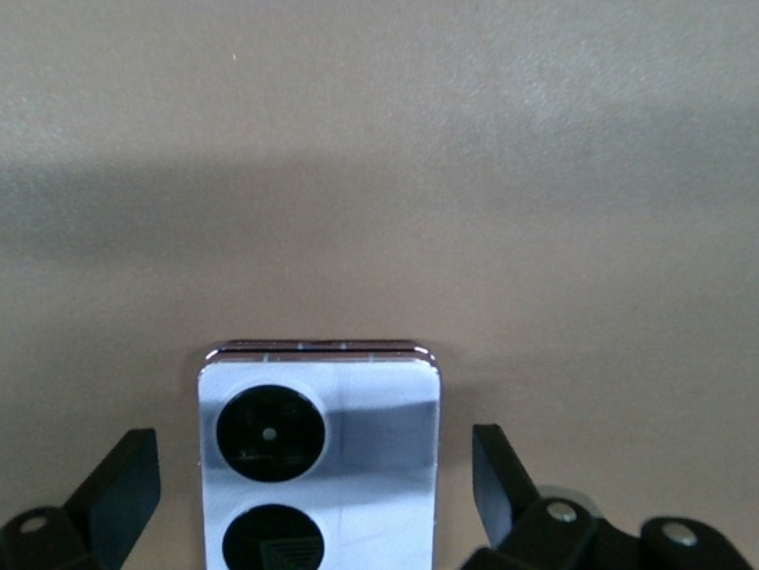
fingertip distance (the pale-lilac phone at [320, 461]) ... 0.008 m
